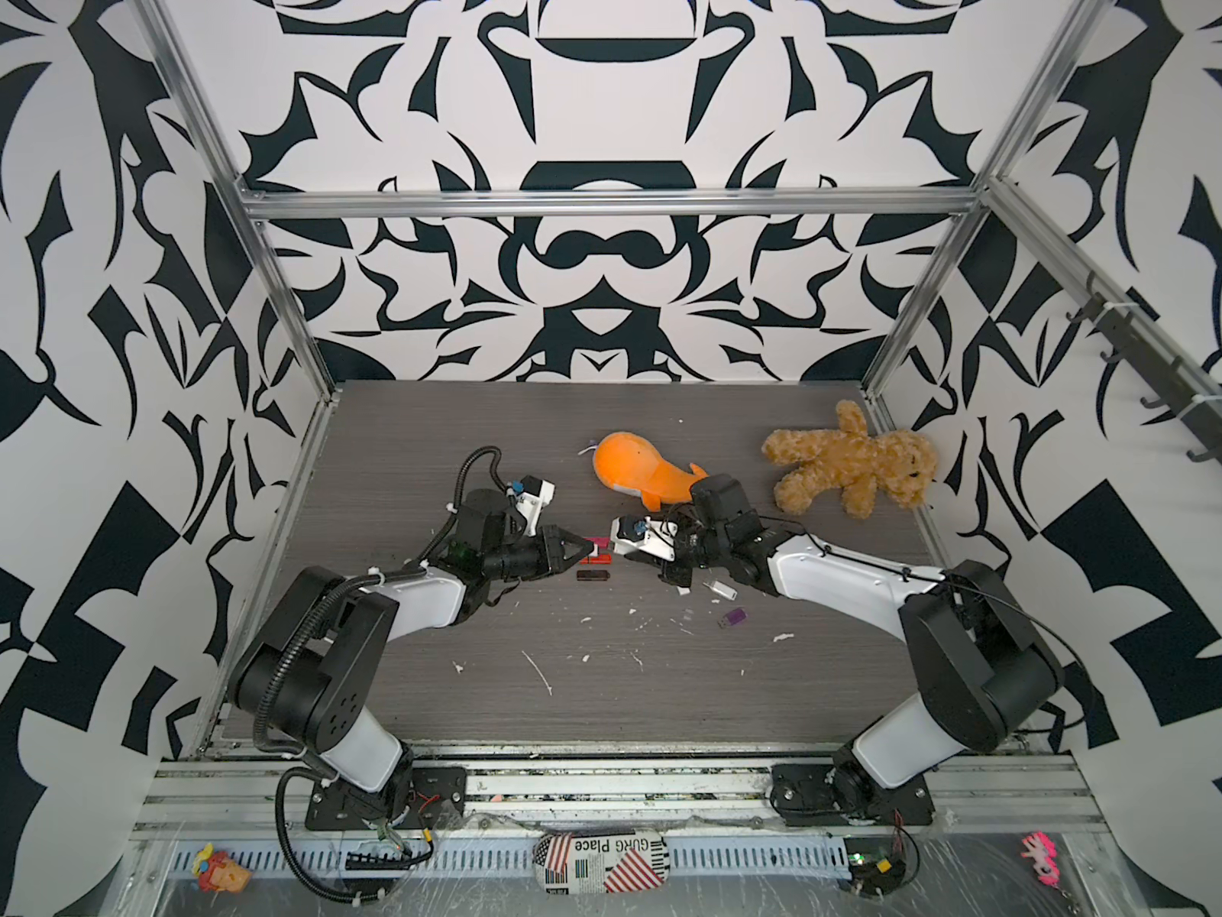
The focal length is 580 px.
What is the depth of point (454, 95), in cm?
82.7
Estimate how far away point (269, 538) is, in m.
1.054
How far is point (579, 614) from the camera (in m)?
0.919
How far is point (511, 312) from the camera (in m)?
1.130
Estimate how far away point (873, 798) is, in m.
0.656
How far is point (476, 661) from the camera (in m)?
0.870
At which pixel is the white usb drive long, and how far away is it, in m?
(719, 588), 0.934 m
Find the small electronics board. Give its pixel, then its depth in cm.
(871, 860), 72.5 cm
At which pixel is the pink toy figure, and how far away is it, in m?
(1043, 853), 0.712 m
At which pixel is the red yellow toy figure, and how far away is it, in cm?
(214, 870), 67.8 cm
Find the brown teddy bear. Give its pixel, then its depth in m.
(898, 466), 1.000 m
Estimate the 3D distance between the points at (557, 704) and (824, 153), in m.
0.929
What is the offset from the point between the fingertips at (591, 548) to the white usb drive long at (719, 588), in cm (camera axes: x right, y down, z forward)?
20.9, 7.6, 6.1
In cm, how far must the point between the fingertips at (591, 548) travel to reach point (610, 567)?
10.9
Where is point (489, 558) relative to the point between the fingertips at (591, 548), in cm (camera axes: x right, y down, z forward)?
-13.8, -0.4, -10.7
